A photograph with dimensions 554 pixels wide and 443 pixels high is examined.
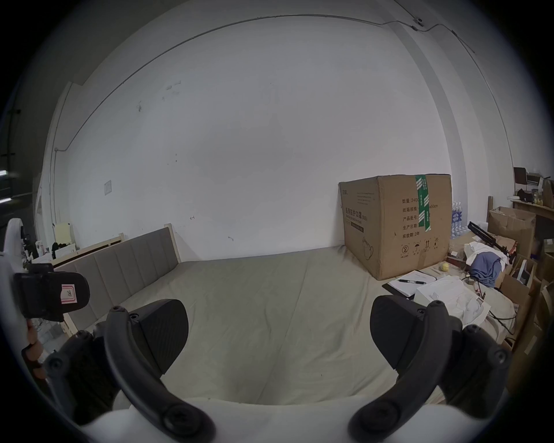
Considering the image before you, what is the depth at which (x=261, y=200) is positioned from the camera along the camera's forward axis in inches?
49.90

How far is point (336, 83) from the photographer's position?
1037 millimetres

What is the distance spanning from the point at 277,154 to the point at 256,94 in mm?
590

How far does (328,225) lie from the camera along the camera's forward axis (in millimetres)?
1261

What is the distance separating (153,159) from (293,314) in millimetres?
1775

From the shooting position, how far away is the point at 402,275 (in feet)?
2.12

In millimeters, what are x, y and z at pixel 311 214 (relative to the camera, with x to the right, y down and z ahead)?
(267, -59, 1257)

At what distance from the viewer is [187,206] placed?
4.330 feet

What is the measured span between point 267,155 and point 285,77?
761 millimetres

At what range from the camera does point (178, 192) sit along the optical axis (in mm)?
1305

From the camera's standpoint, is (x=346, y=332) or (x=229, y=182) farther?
(x=229, y=182)

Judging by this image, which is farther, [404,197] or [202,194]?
[202,194]

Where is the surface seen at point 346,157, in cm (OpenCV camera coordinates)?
(55.3, -50.5, 115.7)

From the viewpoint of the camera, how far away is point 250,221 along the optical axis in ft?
4.27

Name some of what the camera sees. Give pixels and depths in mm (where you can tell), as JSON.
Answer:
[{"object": "pen", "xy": [411, 281], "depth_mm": 546}, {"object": "blue garment", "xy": [485, 267]}]

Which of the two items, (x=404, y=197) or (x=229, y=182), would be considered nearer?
(x=404, y=197)

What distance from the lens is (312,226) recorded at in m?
1.27

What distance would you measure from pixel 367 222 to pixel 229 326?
2.642 ft
